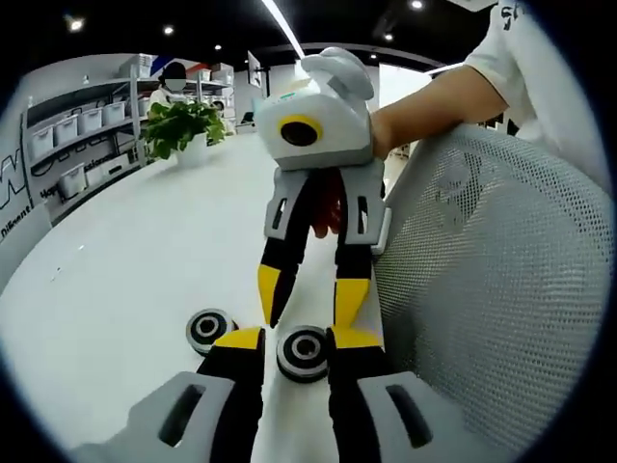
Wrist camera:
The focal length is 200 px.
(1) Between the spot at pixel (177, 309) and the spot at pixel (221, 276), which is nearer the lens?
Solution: The spot at pixel (177, 309)
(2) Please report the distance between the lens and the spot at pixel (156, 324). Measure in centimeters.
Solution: About 14.6 centimeters
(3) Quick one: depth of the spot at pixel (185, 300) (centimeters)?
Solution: About 17.6 centimeters
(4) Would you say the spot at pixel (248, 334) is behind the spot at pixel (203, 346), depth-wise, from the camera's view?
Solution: No
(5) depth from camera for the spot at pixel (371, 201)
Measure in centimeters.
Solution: About 13.1 centimeters
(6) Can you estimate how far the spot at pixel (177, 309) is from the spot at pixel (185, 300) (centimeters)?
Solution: About 1.3 centimeters
